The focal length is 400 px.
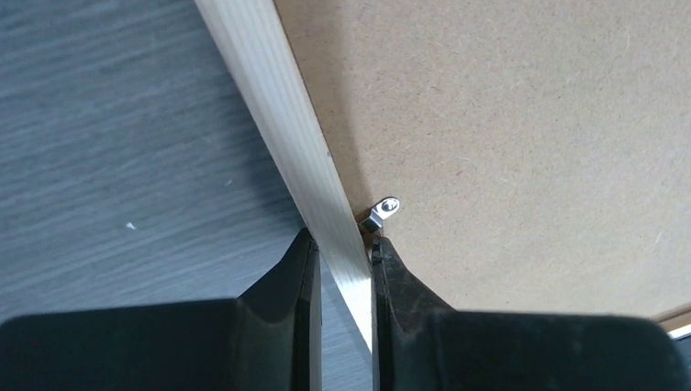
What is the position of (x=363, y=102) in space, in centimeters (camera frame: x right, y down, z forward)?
(0.6, -2.9, 12.4)

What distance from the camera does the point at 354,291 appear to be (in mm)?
171

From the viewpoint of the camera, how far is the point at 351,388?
0.248 metres

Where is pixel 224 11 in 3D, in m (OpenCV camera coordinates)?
(-0.030, -0.045, 0.098)

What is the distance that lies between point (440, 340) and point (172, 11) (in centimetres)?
9.9

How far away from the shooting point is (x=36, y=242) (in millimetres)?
132

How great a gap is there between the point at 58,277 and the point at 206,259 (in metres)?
0.050

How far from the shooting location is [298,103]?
0.118 metres

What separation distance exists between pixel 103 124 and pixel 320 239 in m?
0.078

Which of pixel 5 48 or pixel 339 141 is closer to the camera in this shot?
pixel 5 48

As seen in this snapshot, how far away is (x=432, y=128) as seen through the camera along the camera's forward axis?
0.135 meters

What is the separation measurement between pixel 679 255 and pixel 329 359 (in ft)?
0.694

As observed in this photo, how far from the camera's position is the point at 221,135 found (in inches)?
4.80

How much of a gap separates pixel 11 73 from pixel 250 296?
81mm

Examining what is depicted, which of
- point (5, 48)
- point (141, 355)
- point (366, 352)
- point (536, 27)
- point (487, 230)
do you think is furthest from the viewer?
point (366, 352)

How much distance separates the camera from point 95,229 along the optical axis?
13.3 cm

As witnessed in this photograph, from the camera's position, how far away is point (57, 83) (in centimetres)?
10.3

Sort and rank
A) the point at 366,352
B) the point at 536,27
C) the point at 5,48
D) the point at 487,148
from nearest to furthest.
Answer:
the point at 5,48
the point at 536,27
the point at 487,148
the point at 366,352

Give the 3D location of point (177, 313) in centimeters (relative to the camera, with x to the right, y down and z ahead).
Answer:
(-1.4, 1.0, 3.4)

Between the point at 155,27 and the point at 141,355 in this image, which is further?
the point at 155,27

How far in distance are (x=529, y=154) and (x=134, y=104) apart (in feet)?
0.445

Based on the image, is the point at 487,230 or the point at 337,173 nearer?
the point at 337,173

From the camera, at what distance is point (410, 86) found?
0.124 metres
